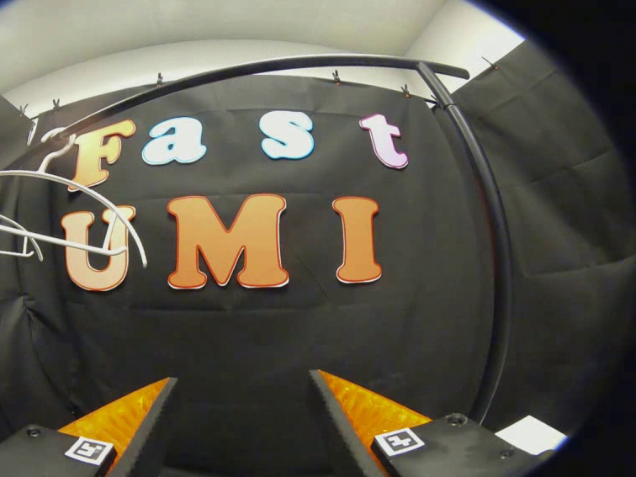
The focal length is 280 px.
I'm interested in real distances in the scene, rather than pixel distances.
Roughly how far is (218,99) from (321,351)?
1150 mm

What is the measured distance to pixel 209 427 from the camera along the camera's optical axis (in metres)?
0.654

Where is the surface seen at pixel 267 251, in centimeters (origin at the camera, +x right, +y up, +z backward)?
(-15.1, -4.5, -79.4)

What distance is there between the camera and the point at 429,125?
1158 mm

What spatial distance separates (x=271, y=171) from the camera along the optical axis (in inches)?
34.41

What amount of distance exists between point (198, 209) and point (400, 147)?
850mm

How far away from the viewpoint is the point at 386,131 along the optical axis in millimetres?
1062

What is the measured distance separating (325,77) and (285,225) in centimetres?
91.8

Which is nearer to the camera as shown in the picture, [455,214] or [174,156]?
[174,156]

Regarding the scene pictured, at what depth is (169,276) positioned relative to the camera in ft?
2.281

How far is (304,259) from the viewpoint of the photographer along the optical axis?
82.7 cm

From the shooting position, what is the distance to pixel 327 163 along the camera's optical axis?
93.7 cm

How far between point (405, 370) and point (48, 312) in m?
1.342

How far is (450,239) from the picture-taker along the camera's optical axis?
3.219 feet

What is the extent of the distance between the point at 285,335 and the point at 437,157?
3.437 ft

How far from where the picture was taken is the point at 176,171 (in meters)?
0.794

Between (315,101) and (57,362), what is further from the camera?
(315,101)

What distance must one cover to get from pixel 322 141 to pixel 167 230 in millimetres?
663

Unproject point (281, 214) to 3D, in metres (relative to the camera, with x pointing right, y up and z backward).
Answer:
(-0.112, 0.084, -0.836)

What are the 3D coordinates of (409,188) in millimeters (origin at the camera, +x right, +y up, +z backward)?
(366, 222, -998)

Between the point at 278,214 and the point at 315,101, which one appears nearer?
the point at 278,214
